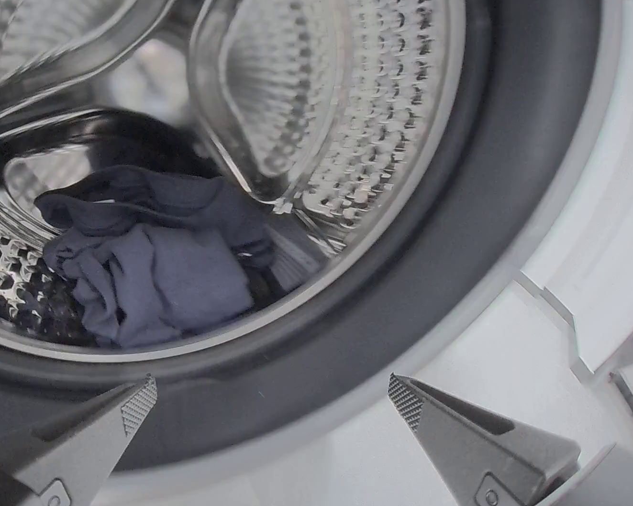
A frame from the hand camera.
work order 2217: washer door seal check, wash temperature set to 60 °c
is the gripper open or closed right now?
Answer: it's open
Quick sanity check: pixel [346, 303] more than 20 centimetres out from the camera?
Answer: Nope.
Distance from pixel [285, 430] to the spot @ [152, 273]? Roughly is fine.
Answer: 14 centimetres.
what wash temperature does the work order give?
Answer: the work order gives a wash temperature of 60 °c.
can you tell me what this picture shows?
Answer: an open two-jawed gripper is in front of a washing machine drum with some dark bluish fabric lying inside.
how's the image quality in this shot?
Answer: it's a bit soft and washed out, but the main things are still easy to make out.
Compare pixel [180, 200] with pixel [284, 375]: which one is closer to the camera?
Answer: Pixel [284, 375].
